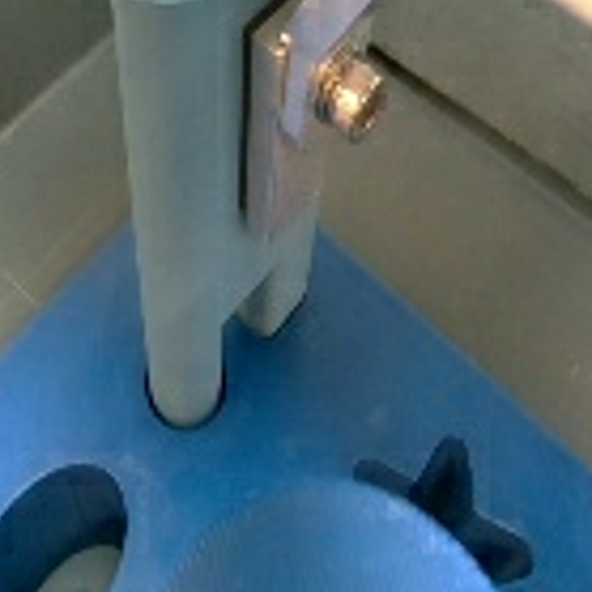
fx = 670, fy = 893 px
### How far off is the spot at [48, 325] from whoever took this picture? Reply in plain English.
Along the camera's viewing axis, the spot at [48, 325] is 0.183 m out.

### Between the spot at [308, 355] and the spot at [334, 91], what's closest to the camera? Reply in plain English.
Between the spot at [334, 91] and the spot at [308, 355], the nearer to the camera turns out to be the spot at [334, 91].

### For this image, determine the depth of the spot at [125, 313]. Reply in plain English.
The spot at [125, 313] appears at a camera distance of 0.187 m.

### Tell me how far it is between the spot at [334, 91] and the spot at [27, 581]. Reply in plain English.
Going straight from the spot at [334, 91] to the spot at [27, 581] covers 0.135 m.

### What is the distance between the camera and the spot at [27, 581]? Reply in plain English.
The depth at the spot at [27, 581] is 0.180 m.

